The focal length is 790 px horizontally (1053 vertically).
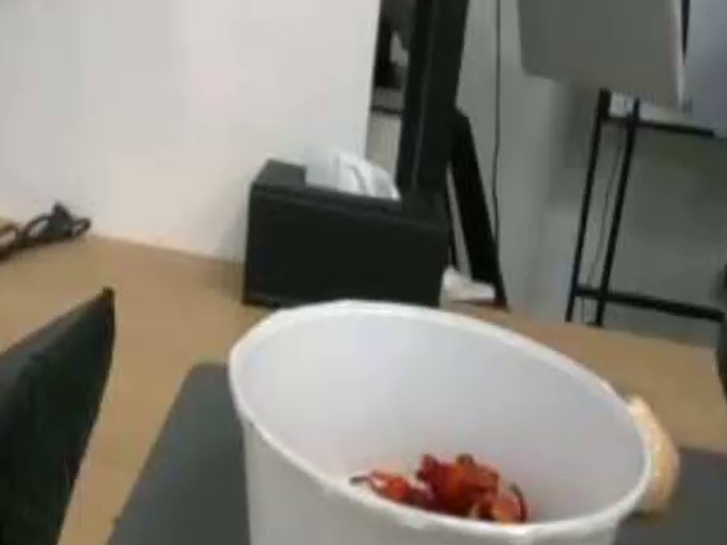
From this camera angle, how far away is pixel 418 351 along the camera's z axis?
52.9cm

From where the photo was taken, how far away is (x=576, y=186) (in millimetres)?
3024

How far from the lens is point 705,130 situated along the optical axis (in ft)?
8.92

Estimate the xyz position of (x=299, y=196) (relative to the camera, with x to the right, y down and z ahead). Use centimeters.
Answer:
(-6.3, -5.5, 76.4)

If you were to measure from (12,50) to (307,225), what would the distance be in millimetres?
380

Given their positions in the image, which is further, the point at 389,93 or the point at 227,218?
the point at 389,93

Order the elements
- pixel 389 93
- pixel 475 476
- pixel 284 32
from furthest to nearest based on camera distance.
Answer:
1. pixel 389 93
2. pixel 284 32
3. pixel 475 476

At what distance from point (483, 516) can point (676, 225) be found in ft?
9.24

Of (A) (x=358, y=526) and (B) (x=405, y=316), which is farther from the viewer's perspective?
(B) (x=405, y=316)

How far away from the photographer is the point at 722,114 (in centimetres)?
281.2

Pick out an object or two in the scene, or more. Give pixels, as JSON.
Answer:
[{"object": "bowl", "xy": [434, 499]}]

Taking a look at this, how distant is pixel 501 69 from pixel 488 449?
100.84 inches

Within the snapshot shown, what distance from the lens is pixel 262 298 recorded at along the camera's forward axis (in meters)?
0.78

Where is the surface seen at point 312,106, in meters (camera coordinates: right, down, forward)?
(-0.057, -0.137, 0.872)

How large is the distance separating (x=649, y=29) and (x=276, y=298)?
1.33 metres

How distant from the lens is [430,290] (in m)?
0.79

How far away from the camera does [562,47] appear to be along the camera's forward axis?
2013 mm

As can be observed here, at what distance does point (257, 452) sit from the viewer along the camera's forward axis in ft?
1.21
